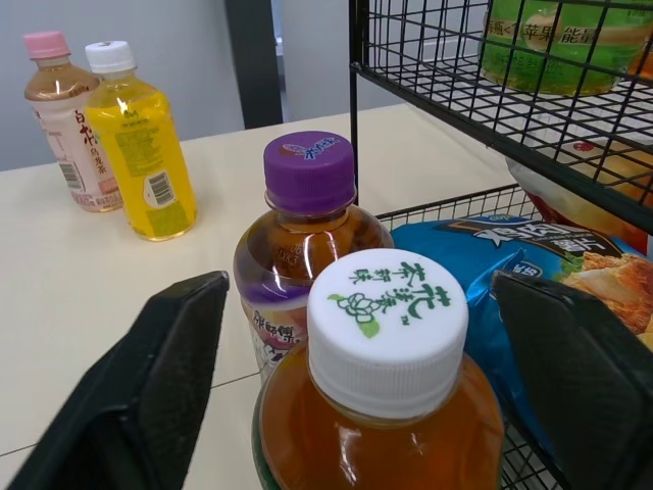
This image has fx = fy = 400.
After exchanging the two side halves of this picture, would the right half contain the white cap @ (110, 57)? -> yes
Between saying the pale pink-capped bottle @ (67, 123) is on the photo's right and saying it is on the photo's left, which is accurate, the second or the first? -> the second
Which of the white cap @ (110, 57) or the purple cap @ (307, 204) would a ball rolled straight from the camera at constant speed take longer to hit, if aimed at each in turn? -> the white cap
If the purple cap @ (307, 204) and the pale pink-capped bottle @ (67, 123) swapped places, would the purple cap @ (307, 204) look bigger to the camera afterward? -> no
Suppose the robot spins its wrist half a turn around the camera's viewing axis. Would the purple cap @ (307, 204) then appear left or right of the white cap @ (110, 57)? -> left
The arm sets a ruler down so it separates the purple cap @ (307, 204) from the pale pink-capped bottle @ (67, 123). Which side of the ruler is the purple cap @ (307, 204) on in the image, left or right? -> right
